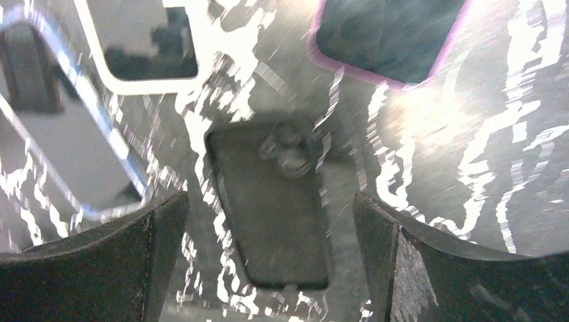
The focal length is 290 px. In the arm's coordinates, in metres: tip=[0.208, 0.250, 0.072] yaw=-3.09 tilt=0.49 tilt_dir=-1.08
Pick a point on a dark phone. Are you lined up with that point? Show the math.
Dark phone: at (262, 153)
Spot straight below the gripper: (291, 155)
Offset right in the picture ≈ -0.021 m
Offset up in the picture ≈ -0.001 m
Picture right, in the arm's axes = (cos(yaw), sin(yaw)) = (cos(-3.09), sin(-3.09)) = (-0.999, -0.052)
Picture up, in the arm's axes = (-sin(yaw), cos(yaw)) = (0.052, -0.999)
Move = offset right × picture right + offset up × picture up = -0.021 × (-0.999, -0.052) + (-0.001) × (0.052, -0.999) = (0.021, 0.002) m
New position = tip + move = (0.208, 0.250) + (0.021, 0.002) = (0.229, 0.252) m
Distance to move = √(0.021² + 0.002²) = 0.021 m
Lined up (within 0.02 m)? 0.021 ≥ 0.02, so no
